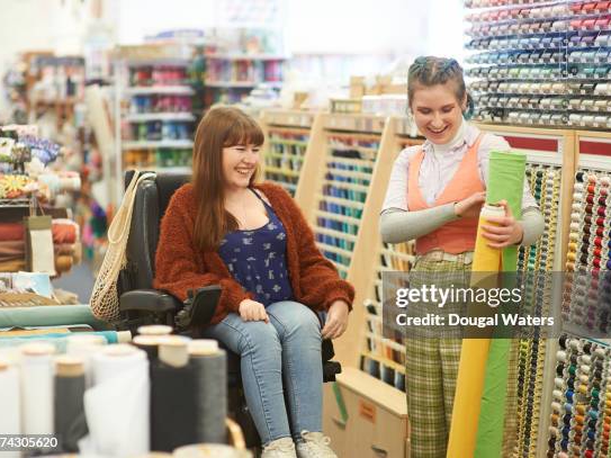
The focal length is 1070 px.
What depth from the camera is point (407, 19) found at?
10698 mm

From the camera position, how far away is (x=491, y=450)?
333cm

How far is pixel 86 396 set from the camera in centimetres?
213

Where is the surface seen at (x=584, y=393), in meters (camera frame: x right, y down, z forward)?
(1.00, 0.59, 3.83)

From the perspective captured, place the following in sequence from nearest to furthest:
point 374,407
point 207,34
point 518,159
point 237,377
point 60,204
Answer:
1. point 518,159
2. point 237,377
3. point 374,407
4. point 60,204
5. point 207,34

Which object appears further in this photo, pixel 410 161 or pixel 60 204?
pixel 60 204

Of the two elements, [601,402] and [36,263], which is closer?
[601,402]

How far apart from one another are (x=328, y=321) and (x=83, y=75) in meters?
9.67

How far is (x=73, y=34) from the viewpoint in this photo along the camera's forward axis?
17.9 meters

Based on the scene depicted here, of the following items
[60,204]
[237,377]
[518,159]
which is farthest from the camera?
[60,204]

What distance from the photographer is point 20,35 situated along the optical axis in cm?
1920

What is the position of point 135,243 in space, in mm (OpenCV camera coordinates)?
(-638, 55, 4033)

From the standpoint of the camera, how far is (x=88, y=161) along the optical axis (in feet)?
37.1

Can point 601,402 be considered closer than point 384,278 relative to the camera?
Yes

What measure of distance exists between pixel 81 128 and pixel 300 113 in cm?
583

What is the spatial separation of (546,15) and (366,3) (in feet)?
24.0

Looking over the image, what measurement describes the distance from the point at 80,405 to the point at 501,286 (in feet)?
5.10

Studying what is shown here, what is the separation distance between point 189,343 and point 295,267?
1.65m

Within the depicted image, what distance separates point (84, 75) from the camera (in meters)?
12.7

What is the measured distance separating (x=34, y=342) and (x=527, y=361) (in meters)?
2.27

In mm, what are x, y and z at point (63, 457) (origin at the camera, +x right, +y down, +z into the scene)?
(-467, 441, 2077)

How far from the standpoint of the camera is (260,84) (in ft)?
28.4

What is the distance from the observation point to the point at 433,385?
3.46 metres
